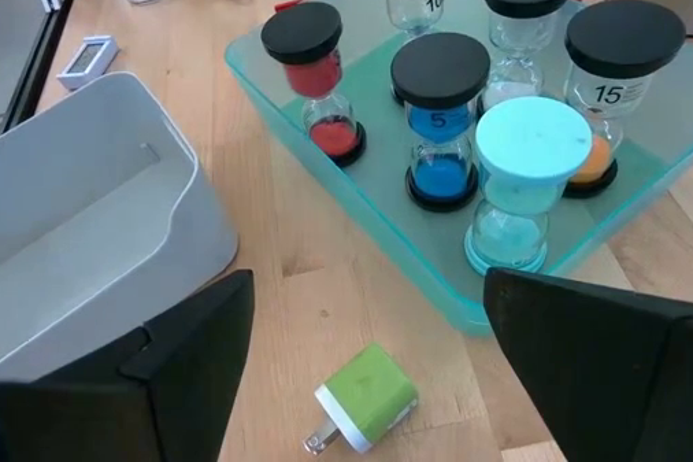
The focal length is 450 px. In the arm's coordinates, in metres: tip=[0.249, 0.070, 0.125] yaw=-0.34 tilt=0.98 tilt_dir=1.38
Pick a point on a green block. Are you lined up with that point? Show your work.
Green block: pixel (363, 396)
Going straight down, the gripper lands at: (412, 394)
Error right in the image ≈ -0.022 m
Error up in the image ≈ 0.000 m
Image right, in the arm's axes = (cos(yaw), sin(yaw)) = (cos(-0.34), sin(-0.34)) = (0.943, -0.333)
Image up, in the arm's axes = (-sin(yaw), cos(yaw)) = (0.333, 0.943)
Move = error right × image right + error up × image up = -0.022 × (0.943, -0.333) + 0.000 × (0.333, 0.943) = (-0.021, 0.007) m
Goal = tip + move = (0.249, 0.070) + (-0.021, 0.007) = (0.228, 0.077) m
Length of the move = √((-0.021)² + 0.007²) = 0.022 m
Lined up (within 0.02 m)? 0.022 ≥ 0.02, so no
